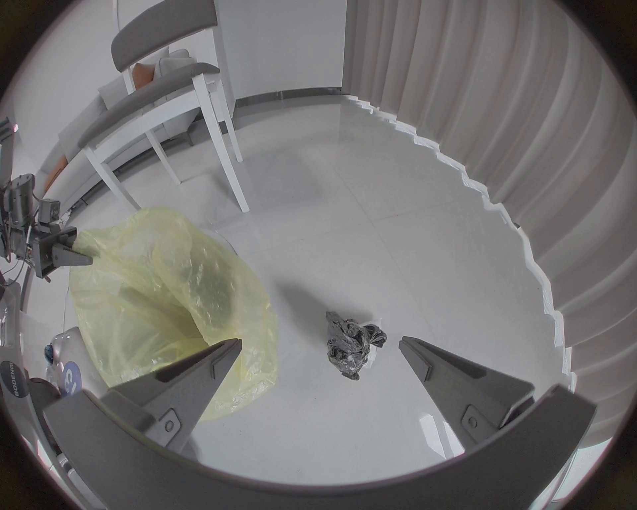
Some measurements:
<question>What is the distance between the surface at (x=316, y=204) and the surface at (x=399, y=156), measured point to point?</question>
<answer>Approximately 0.581 m.</answer>
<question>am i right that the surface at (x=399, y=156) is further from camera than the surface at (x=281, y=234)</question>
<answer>Yes.</answer>
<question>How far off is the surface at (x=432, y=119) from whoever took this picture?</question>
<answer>Somewhere near 0.755 m.</answer>
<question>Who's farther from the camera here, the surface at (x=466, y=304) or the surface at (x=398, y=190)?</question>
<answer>The farther one is the surface at (x=398, y=190).</answer>
